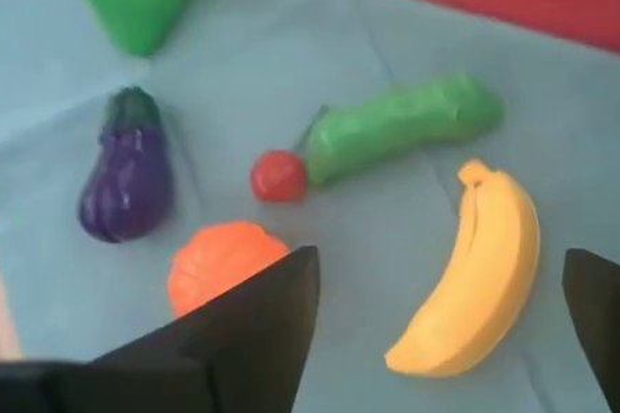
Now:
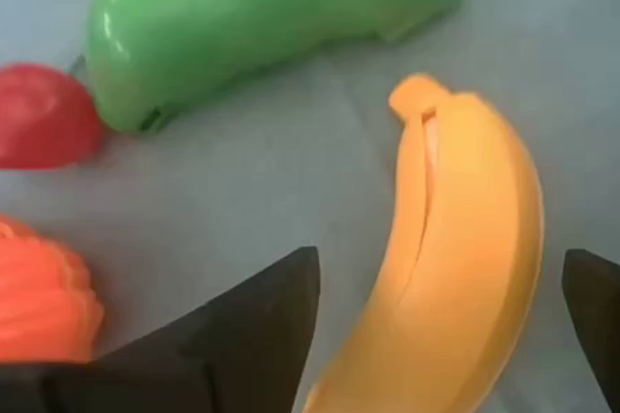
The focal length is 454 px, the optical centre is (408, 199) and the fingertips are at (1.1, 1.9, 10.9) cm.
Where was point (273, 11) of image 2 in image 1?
[402, 130]
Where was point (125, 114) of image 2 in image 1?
[321, 177]
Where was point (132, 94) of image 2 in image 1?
[328, 168]
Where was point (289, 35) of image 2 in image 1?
[407, 141]
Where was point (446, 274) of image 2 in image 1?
[483, 263]
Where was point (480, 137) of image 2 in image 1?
[505, 196]
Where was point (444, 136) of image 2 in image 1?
[485, 194]
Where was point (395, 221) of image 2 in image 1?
[457, 239]
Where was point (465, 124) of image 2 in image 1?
[498, 188]
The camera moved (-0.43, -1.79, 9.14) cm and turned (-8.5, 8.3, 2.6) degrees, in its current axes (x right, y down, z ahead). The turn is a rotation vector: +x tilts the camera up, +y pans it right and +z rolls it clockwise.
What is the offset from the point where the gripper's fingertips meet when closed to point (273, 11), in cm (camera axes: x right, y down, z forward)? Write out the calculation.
Same point in image 1: (402, 130)
Lens distortion: small
With the camera's turn undone = (402, 130) rotated by (8.5, -8.3, -2.6) degrees = (329, 59)
Disparity in x = 329 − 273 = 56 px
Pixels from centre = 329 − 408 = -79 px
Depth = (focal length × move right − pixels from centre × move ahead) / disparity = (454 × (-0.43) − (-79) × 9.14) / 56 = (-195.22 − (-722.06)) / 56 = 526.84 / 56 = 9.4 cm
Right of the camera = (x − centre x) × depth / focal length = (273 − 408) × 9.4 / 454 = -2.8 cm
Down from the camera = (y − centre y) × depth / focal length = (11 − 199) × 9.4 / 454 = -3.9 cm
Offset = (right, down, depth) − fingertips = (-2.8, -3.9, 9.4) − (1.1, 1.9, 10.9) = (-3.9, -5.8, -1.5) cm
Between the fingers? no
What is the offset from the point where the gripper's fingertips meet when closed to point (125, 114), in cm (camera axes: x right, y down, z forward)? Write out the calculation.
Same point in image 1: (321, 177)
Lens distortion: small
With the camera's turn undone = (321, 177) rotated by (8.5, -8.3, -2.6) degrees = (245, 112)
Disparity in x = 245 − 125 = 120 px
Pixels from centre = 245 − 408 = -163 px
Depth = (focal length × move right − pixels from centre × move ahead) / disparity = (454 × (-0.43) − (-163) × 9.14) / 120 = (-195.22 − (-1489.82)) / 120 = 1294.6 / 120 = 10.8 cm
Right of the camera = (x − centre x) × depth / focal length = (125 − 408) × 10.8 / 454 = -6.7 cm
Down from the camera = (y − centre y) × depth / focal length = (114 − 199) × 10.8 / 454 = -2.0 cm
Offset = (right, down, depth) − fingertips = (-6.7, -2.0, 10.8) − (1.1, 1.9, 10.9) = (-7.8, -3.9, -0.1) cm
Between the fingers? no
